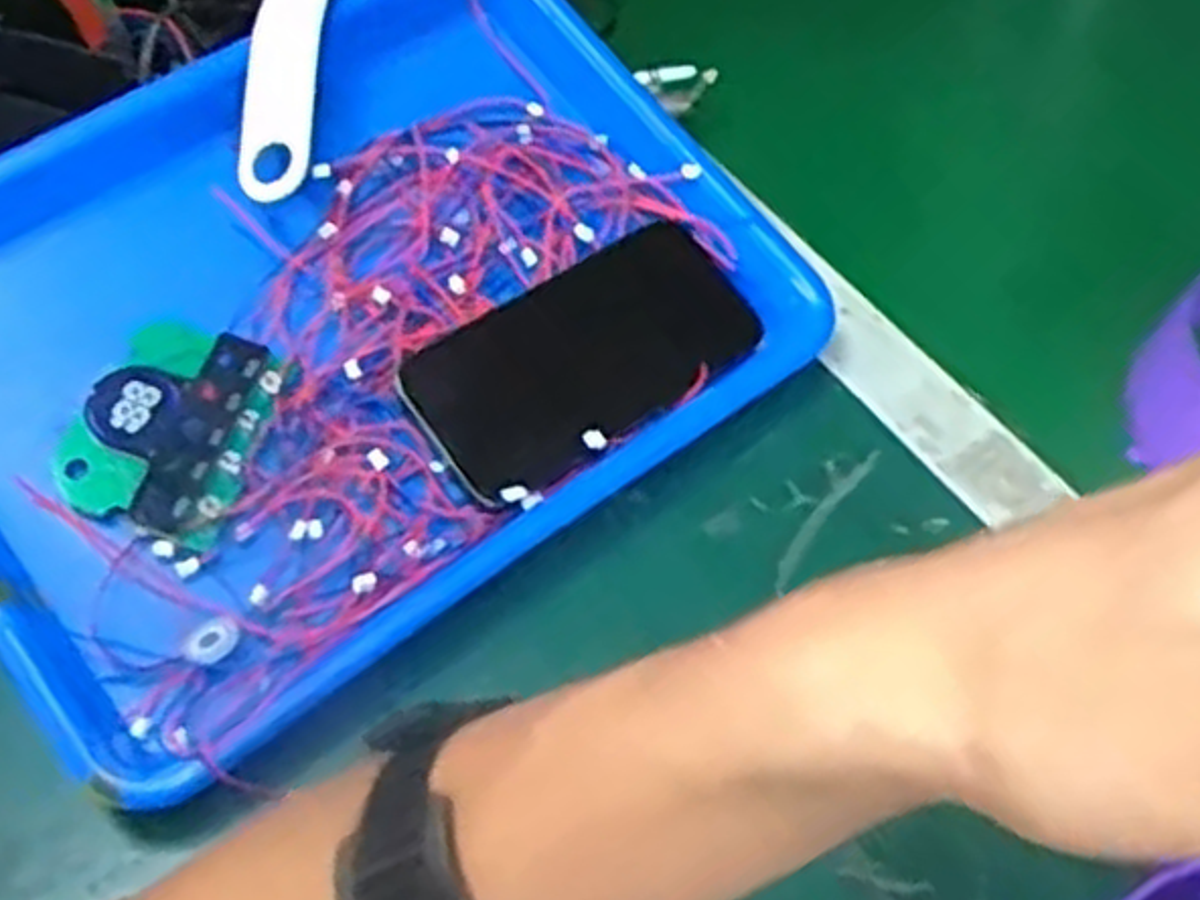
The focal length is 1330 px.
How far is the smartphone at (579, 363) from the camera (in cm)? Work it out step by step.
Edge pixels: (439, 448), (722, 267)
Actual span parallel to the image plane ≈ 13.5 cm
Span in pixels = √((722 - 439)² + (448 - 267)²) = 336 px
Distance from the camera = focal length · actual span / span in pixels = 1330 · 13.5 / 336 = 53.4 cm
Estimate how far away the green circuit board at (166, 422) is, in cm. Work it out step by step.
Edge pixels: (231, 333), (148, 536)
Actual span parallel to the image plane ≈ 8.2 cm
Span in pixels = √((231 - 148)² + (536 - 333)²) = 219 px
Distance from the camera = focal length · actual span / span in pixels = 1330 · 8.2 / 219 = 49.8 cm
